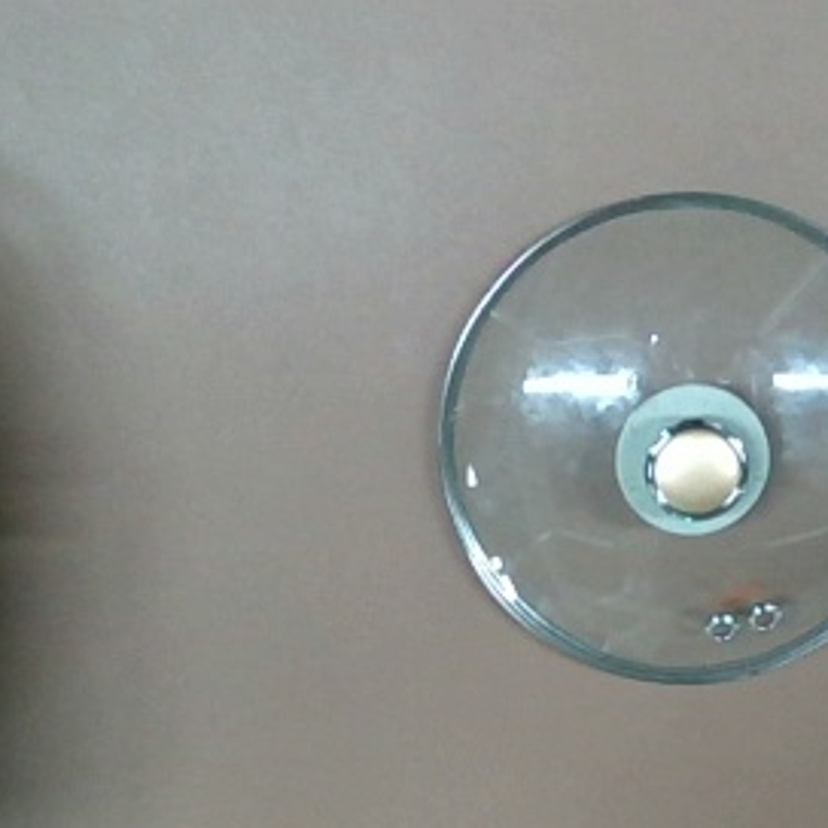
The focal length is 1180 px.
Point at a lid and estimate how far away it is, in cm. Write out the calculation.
Location: (686, 406)
Edges: (689, 193), (689, 680)
Apparent size = 680 - 193 = 487 px
True size ≈ 23.9 cm
Distance from the camera = focal length · true size / apparent size = 1180 · 23.9 / 487 = 57.9 cm
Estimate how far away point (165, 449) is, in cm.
58.6
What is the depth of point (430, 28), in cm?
54.4
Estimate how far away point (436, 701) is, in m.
0.61
